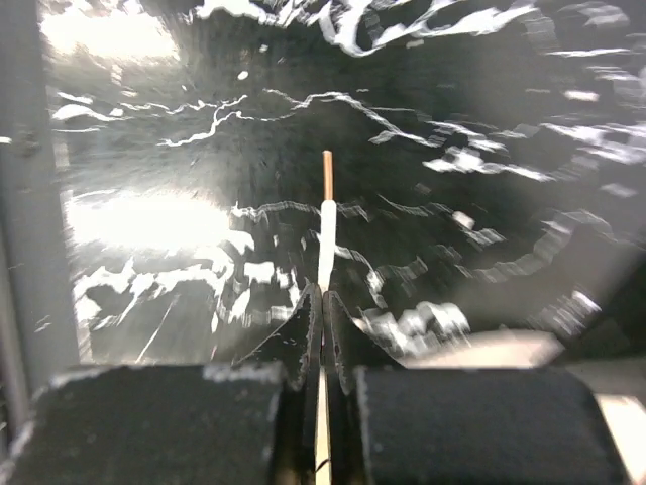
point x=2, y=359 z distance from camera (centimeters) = 19
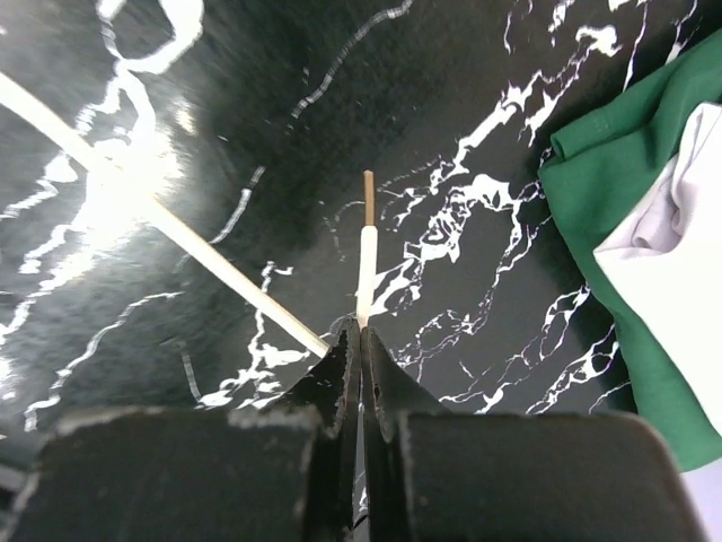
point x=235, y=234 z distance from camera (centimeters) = 18
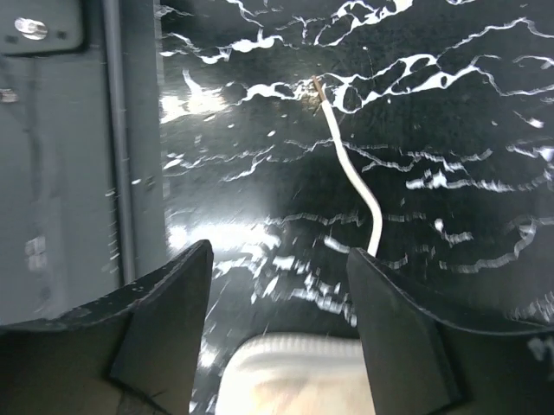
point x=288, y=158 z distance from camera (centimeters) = 24
